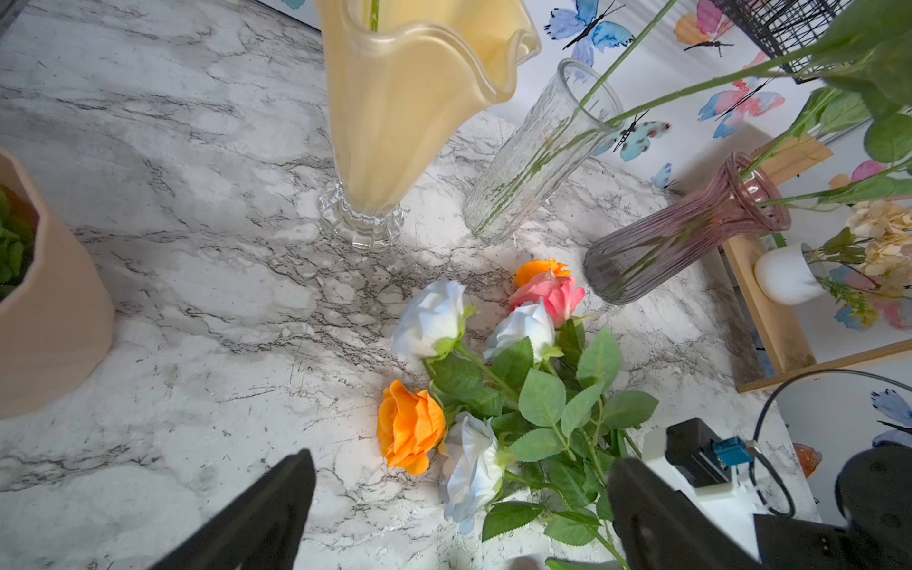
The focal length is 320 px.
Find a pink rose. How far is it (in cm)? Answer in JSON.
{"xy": [555, 289], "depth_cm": 33.5}
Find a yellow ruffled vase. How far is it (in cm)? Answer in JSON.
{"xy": [413, 76], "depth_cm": 16.9}
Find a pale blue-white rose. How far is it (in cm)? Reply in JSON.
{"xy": [473, 473], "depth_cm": 25.1}
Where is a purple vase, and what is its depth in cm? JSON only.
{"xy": [634, 258], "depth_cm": 42.0}
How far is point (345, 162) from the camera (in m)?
0.253
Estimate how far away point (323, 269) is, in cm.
31.4
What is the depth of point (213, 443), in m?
0.237
